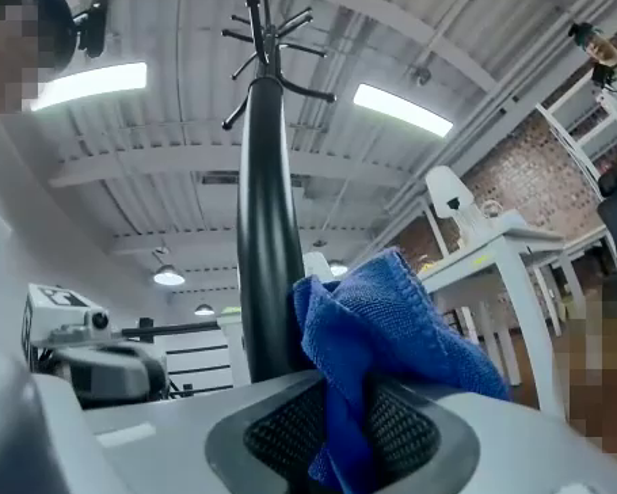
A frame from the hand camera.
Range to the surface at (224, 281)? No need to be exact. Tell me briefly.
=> It's 6.2 m away.
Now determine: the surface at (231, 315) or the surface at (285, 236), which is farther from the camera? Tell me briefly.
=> Looks like the surface at (231, 315).
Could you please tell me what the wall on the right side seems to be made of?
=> It seems to be made of brick.
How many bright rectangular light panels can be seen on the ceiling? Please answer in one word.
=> Two
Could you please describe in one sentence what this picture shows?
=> A blue cloth is draped over the gripper in the foreground, with a tall black coat stand behind it in a bright room with white tables and a high ceiling.
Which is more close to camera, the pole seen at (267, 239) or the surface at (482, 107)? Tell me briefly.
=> The pole seen at (267, 239) is closer.
